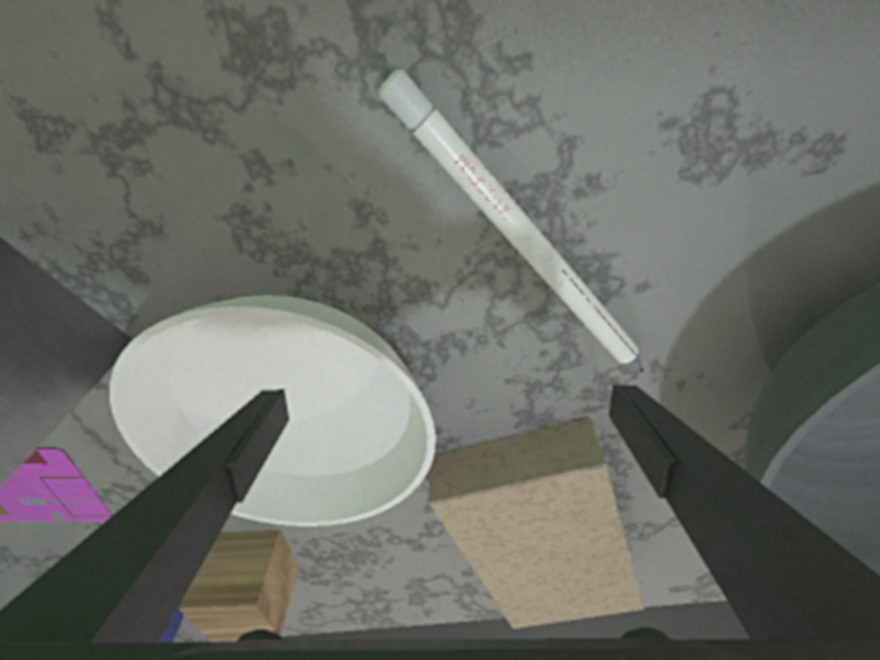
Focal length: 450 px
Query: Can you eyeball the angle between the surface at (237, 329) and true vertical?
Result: 90°
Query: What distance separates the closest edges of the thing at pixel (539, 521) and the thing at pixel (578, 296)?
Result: 29 mm
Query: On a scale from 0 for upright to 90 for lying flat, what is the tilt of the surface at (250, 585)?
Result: 0°
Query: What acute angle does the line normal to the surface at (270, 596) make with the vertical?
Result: 89°
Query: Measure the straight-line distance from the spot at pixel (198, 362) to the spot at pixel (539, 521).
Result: 140 mm
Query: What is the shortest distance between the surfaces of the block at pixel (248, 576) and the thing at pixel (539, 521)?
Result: 91 mm
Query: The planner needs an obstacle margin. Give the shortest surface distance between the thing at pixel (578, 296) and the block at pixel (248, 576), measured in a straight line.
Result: 179 mm
